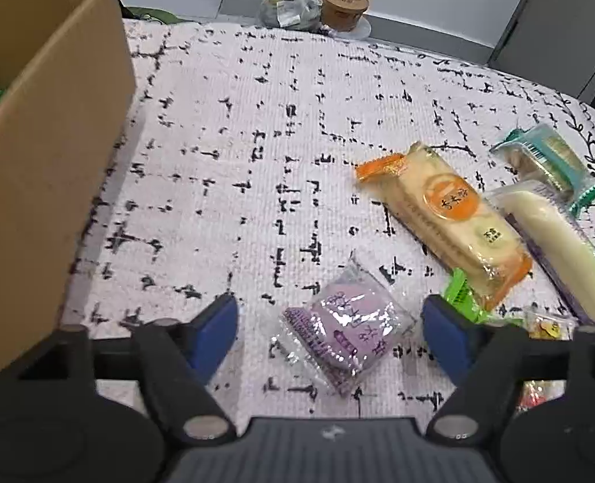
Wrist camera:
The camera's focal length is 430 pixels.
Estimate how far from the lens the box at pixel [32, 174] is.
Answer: About 13.2 centimetres
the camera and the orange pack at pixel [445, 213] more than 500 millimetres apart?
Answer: No
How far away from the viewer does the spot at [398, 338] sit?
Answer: About 17.9 centimetres
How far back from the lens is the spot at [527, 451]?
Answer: About 5.1 centimetres
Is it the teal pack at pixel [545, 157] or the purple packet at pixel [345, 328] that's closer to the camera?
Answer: The purple packet
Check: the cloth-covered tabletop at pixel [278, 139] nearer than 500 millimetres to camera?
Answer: Yes
